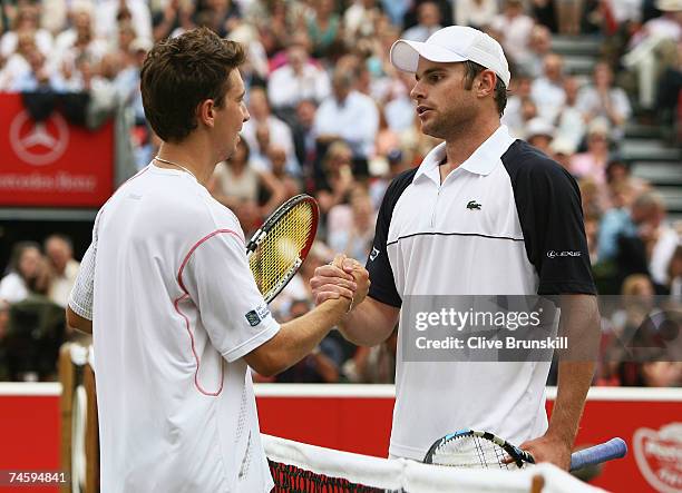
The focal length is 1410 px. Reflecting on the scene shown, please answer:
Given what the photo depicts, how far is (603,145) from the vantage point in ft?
43.3

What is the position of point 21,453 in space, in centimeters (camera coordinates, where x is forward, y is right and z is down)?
(741, -168, 109)

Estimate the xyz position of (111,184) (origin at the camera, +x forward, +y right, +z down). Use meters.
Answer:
(12.64, -2.05, -0.56)

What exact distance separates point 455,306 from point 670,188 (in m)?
10.9

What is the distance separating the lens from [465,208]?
432 centimetres

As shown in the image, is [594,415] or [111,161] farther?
[111,161]

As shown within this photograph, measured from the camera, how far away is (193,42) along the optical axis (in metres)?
3.56

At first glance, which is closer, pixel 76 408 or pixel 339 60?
pixel 76 408

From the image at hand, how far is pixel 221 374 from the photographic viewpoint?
355 centimetres

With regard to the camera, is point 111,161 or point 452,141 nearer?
point 452,141

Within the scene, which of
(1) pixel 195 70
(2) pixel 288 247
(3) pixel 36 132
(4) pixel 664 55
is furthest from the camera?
(4) pixel 664 55

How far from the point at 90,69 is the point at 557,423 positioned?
9.85 metres

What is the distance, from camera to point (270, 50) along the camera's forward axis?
14820mm

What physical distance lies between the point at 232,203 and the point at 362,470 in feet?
24.8

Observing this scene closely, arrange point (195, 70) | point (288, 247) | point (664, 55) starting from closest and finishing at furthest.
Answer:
point (195, 70) < point (288, 247) < point (664, 55)

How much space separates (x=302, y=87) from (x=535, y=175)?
390 inches

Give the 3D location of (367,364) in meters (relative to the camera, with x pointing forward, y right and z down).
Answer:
(8.55, 0.16, 0.72)

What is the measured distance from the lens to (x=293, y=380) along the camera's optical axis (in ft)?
28.5

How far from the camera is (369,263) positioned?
15.9 feet

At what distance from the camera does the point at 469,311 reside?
4.30 meters

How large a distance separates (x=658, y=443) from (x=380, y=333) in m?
3.24

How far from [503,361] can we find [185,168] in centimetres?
123

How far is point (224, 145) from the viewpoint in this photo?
12.1ft
